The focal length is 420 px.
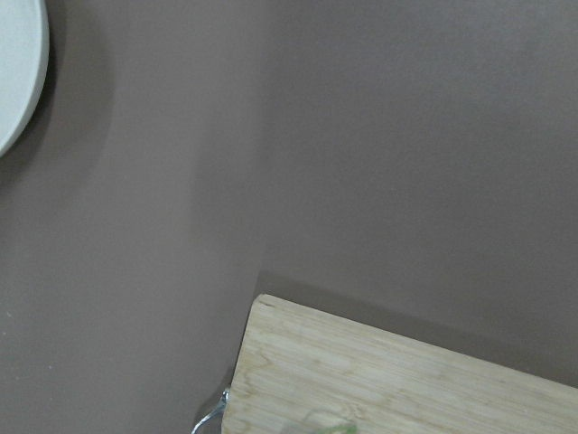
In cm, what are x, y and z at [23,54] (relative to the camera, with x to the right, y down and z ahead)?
(-17.7, -10.7, 27.6)

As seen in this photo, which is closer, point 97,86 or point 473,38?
point 473,38

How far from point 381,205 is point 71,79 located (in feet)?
0.71

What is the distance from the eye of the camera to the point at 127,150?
27.2cm

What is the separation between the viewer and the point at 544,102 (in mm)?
229

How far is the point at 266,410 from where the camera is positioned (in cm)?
24.8

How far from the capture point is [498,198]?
0.773 ft

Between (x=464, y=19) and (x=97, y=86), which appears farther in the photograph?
(x=97, y=86)

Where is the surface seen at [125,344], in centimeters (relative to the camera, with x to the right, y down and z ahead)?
(-10.9, 8.5, 27.8)

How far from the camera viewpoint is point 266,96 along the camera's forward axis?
255 mm

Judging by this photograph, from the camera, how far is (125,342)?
0.912 ft

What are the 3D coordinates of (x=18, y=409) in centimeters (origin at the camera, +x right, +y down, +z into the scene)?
(-19.3, 13.7, 29.4)

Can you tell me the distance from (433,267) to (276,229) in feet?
0.31

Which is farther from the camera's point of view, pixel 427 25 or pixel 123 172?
pixel 123 172

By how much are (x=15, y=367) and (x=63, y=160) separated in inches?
5.92

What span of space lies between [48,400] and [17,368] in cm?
3.2

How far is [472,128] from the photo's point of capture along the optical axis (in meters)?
0.24

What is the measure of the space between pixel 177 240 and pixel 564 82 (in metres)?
0.24

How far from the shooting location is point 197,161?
0.866ft

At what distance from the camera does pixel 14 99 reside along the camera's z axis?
27.7cm

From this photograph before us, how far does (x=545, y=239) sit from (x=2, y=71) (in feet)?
1.17
